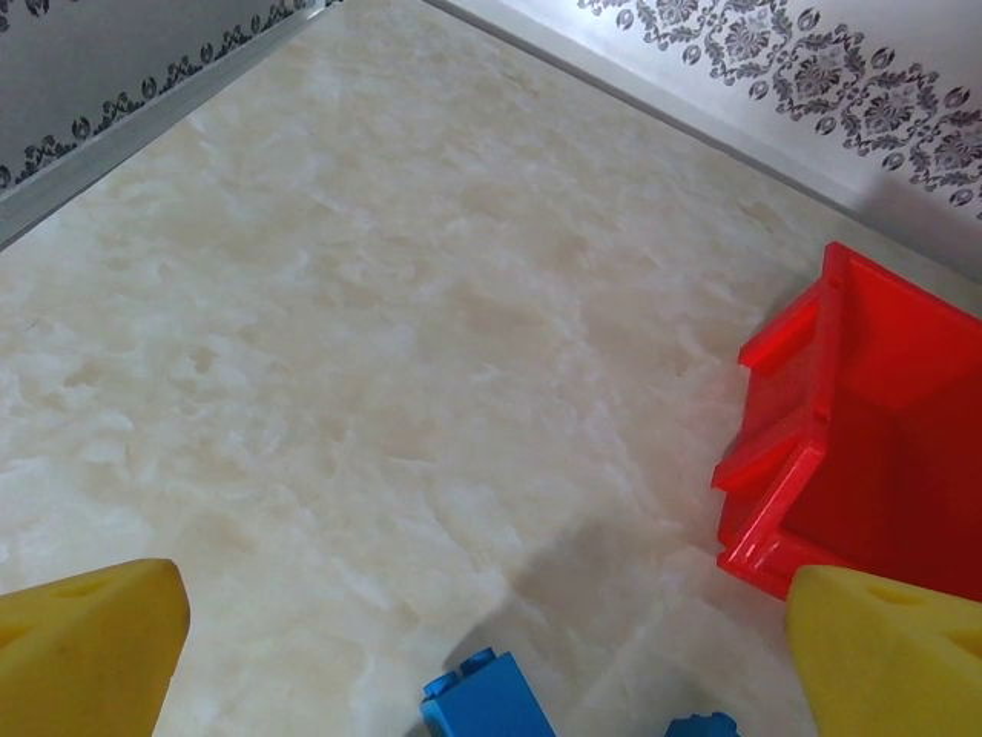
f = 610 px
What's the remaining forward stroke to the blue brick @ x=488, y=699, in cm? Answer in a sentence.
The forward offset of the blue brick @ x=488, y=699 from the gripper's fingertips along the gripper's pointing direction is 6.7 centimeters.
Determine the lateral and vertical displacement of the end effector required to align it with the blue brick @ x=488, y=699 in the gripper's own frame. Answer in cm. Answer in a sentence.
Aligning the claw with the blue brick @ x=488, y=699 in the gripper's own frame takes 0.1 centimeters to the right and 11.9 centimeters down.
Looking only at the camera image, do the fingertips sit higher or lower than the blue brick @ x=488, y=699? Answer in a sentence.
In the camera image, the fingertips appear higher than the blue brick @ x=488, y=699.
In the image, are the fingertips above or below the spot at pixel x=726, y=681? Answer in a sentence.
The fingertips appear above the spot at pixel x=726, y=681 in the image.
